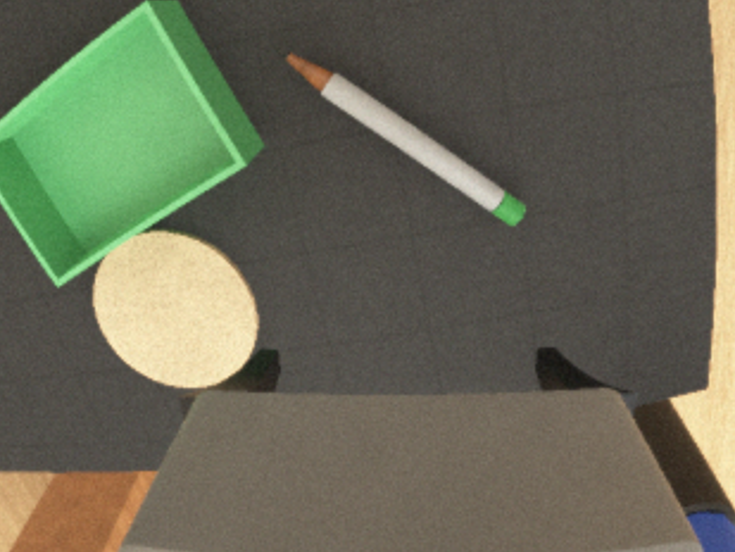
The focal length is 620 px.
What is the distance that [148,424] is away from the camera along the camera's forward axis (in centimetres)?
33.1

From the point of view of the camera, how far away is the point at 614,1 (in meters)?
0.225

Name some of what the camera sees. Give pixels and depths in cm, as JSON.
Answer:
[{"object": "coaster", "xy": [174, 308], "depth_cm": 29.3}, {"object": "marker", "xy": [410, 139], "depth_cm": 24.5}, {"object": "tray", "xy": [115, 139], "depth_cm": 25.9}]

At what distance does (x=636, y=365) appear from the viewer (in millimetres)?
300

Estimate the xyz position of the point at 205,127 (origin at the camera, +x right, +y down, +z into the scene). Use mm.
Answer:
(-71, -63, 255)

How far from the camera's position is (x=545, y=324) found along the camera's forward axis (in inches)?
11.46

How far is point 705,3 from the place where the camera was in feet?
0.725

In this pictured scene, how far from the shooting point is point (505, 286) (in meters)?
0.283

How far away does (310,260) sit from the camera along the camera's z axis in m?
0.282

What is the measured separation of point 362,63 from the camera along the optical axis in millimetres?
243
